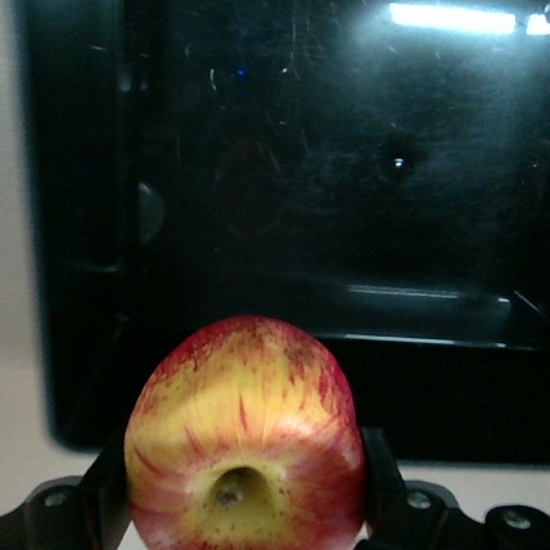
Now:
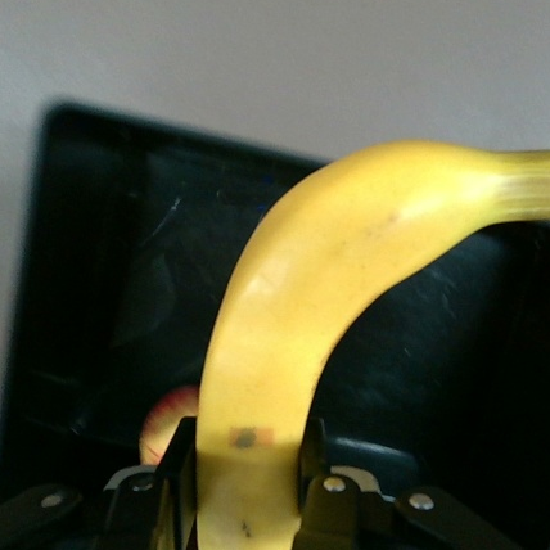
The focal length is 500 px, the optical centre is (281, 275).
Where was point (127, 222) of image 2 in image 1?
[144, 22]
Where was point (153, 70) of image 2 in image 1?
out of view
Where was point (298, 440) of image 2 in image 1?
moved
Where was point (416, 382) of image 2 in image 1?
[541, 198]
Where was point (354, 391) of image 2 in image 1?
[463, 220]
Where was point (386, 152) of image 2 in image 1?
out of view
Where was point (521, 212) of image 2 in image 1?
out of view
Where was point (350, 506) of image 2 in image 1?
on the gripper
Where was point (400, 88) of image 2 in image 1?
out of view
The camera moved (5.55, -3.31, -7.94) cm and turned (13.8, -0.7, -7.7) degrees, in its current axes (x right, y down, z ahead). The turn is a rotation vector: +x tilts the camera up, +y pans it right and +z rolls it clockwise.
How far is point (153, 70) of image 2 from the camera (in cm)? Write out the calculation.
In image 1: out of view, so can't triangulate
Depth by eye ≈ 32.6 cm
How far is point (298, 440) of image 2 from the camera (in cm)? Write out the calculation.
In image 1: it moved, so can't triangulate
Depth by eye ≈ 13.4 cm
